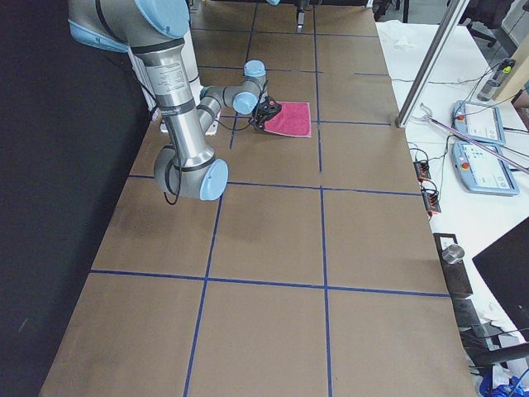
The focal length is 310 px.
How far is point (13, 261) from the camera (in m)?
0.81
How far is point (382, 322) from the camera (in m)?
0.94
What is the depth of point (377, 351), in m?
0.90
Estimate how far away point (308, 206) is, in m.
1.19
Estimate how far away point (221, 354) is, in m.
0.89
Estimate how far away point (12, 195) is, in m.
0.79
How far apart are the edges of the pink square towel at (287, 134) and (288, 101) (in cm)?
20.8
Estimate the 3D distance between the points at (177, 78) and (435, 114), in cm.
147.5
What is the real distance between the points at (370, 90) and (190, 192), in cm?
120.4
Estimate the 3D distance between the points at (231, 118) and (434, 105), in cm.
112.9
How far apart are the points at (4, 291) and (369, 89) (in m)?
1.68
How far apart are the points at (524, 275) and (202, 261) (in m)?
0.94
